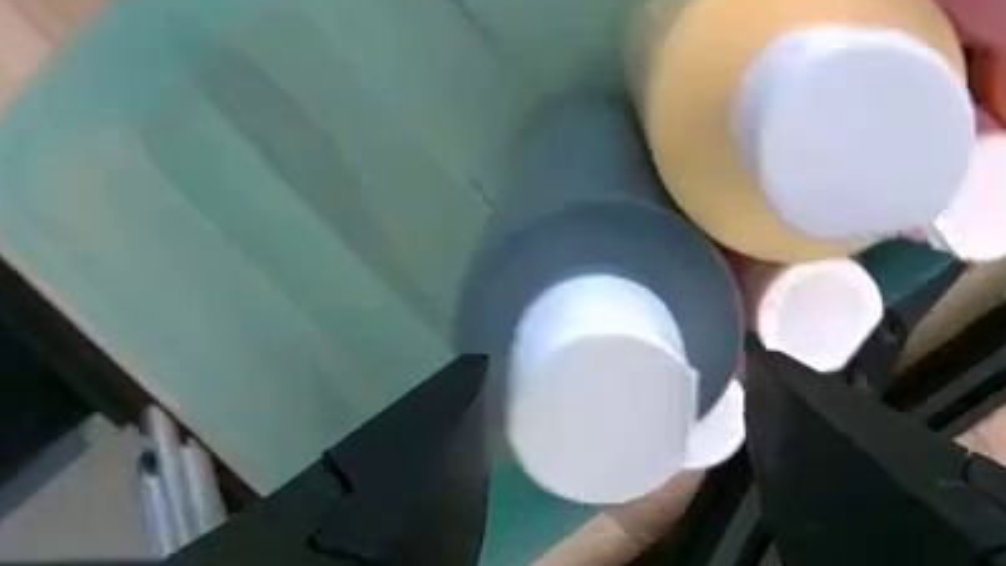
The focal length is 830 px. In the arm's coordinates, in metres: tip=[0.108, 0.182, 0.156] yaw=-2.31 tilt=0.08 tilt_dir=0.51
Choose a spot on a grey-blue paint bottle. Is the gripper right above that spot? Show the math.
Grey-blue paint bottle: pixel (575, 264)
Spot straight below the gripper: (639, 389)
Error right in the image ≈ -0.011 m
Error up in the image ≈ 0.009 m
Image right, in the arm's axes = (cos(yaw), sin(yaw)) = (cos(-2.31), sin(-2.31)) = (-0.674, -0.739)
Image up, in the arm's axes = (-sin(yaw), cos(yaw)) = (0.739, -0.674)
Move = error right · image right + error up · image up = -0.011 · (-0.674, -0.739) + 0.009 · (0.739, -0.674) = (0.014, 0.002) m
New position = tip + move = (0.108, 0.182) + (0.014, 0.002) = (0.122, 0.184) m
Length of the move = √(0.014² + 0.002²) = 0.014 m
Lined up (within 0.02 m)? 0.014 < 0.02, so yes
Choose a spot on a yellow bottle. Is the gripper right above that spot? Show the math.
Yellow bottle: pixel (754, 87)
Spot straight below the gripper: (639, 389)
Error right in the image ≈ 0.014 m
Error up in the image ≈ 0.038 m
Image right, in the arm's axes = (cos(yaw), sin(yaw)) = (cos(-2.31), sin(-2.31)) = (-0.674, -0.739)
Image up, in the arm's axes = (-sin(yaw), cos(yaw)) = (0.739, -0.674)
Move = error right · image right + error up · image up = 0.014 · (-0.674, -0.739) + 0.038 · (0.739, -0.674) = (0.019, -0.036) m
New position = tip + move = (0.108, 0.182) + (0.019, -0.036) = (0.127, 0.146) m
Length of the move = √(0.019² + (-0.036)²) = 0.041 m
Lined up (within 0.02 m)? 0.041 ≥ 0.02, so no
